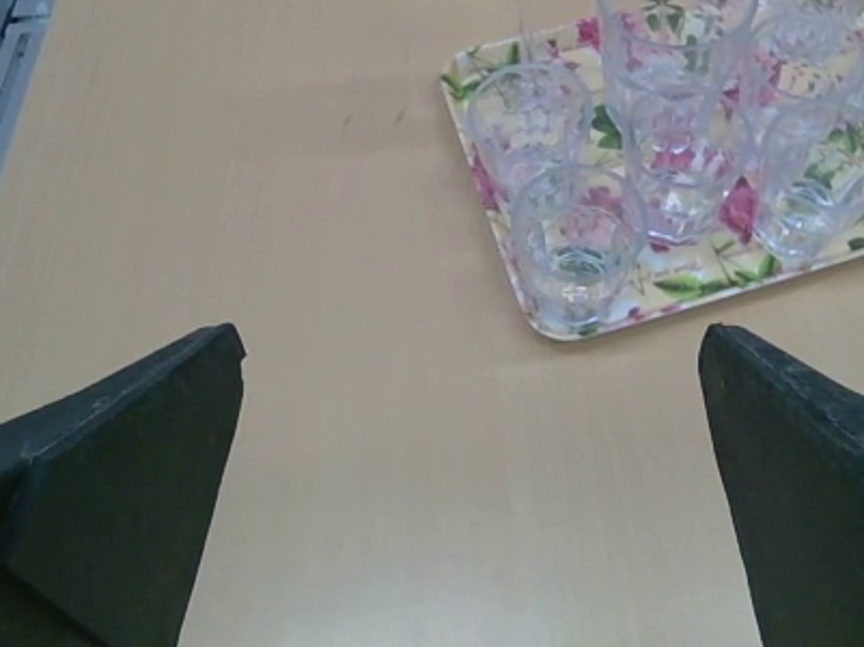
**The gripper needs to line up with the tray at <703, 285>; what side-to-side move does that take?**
right 11.3 centimeters

